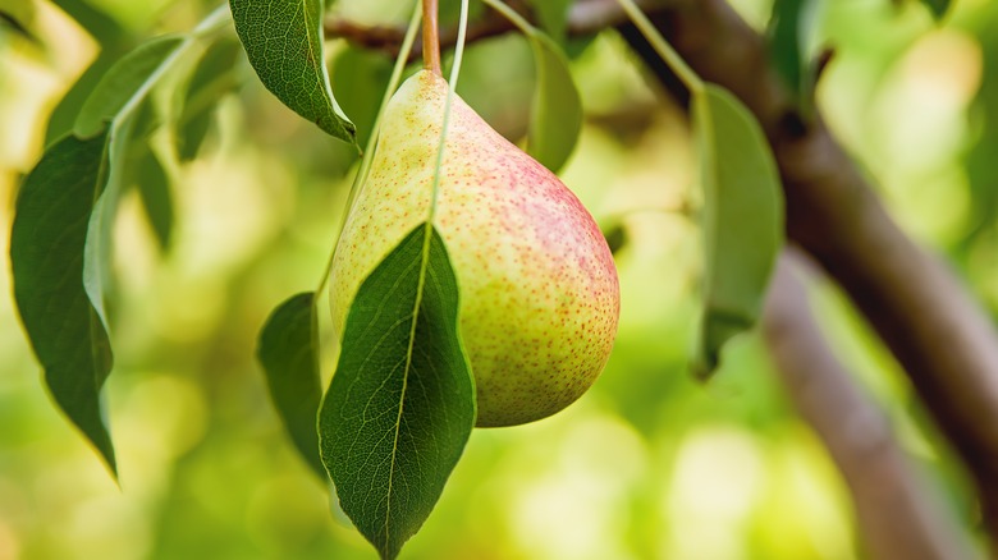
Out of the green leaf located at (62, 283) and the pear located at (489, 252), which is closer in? That would be the pear.
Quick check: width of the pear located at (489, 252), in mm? Just about 63 millimetres.
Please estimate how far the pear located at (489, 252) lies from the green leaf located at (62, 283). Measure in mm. Estimated: 154 millimetres.
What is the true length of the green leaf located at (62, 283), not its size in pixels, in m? Somewhere around 0.094 metres.
